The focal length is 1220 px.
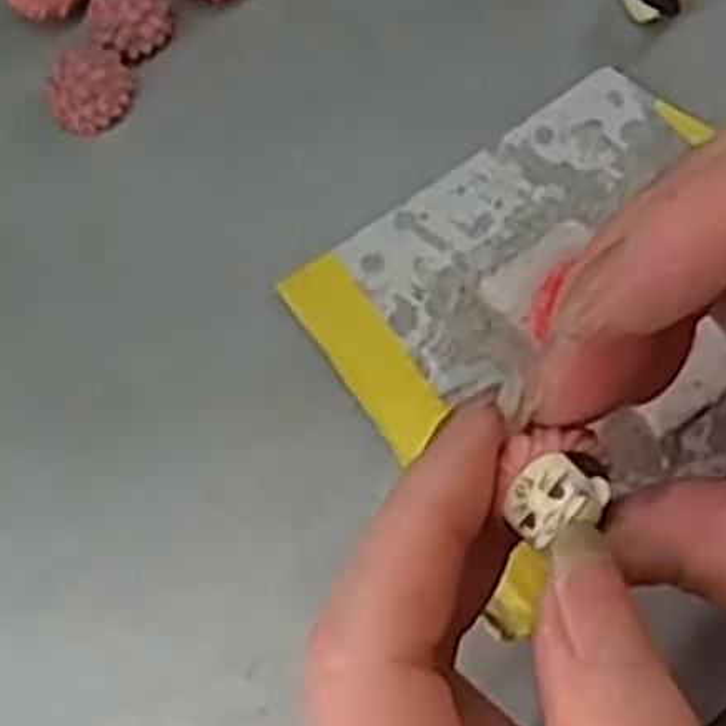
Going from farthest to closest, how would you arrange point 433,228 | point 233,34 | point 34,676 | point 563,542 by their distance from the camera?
point 233,34 → point 433,228 → point 34,676 → point 563,542

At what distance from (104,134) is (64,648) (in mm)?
118

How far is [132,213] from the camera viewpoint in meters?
0.277

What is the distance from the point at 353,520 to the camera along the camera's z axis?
24.8 centimetres

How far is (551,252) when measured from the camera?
0.261m

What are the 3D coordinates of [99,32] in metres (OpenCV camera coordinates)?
(-0.061, -0.077, 0.287)

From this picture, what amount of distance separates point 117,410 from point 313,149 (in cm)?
7.4

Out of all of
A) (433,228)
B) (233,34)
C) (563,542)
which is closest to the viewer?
(563,542)

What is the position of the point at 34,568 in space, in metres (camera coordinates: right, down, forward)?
(-0.067, 0.042, 0.250)

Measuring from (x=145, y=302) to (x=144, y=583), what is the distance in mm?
61

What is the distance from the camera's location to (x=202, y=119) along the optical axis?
287mm

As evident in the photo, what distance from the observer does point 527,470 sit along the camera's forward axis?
0.594ft

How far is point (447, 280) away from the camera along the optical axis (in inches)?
10.36

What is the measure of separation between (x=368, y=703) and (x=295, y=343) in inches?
4.33

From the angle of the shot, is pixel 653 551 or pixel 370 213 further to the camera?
pixel 370 213

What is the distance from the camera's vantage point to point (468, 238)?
10.49 inches

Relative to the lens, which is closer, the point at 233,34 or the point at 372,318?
the point at 372,318

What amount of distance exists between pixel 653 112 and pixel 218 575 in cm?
13.9

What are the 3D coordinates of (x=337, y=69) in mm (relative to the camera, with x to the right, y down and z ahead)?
(-6, -68, 284)

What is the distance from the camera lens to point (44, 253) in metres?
0.274

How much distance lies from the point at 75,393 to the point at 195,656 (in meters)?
0.062

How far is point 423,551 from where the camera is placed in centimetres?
17.3

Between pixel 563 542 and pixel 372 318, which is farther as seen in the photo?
pixel 372 318
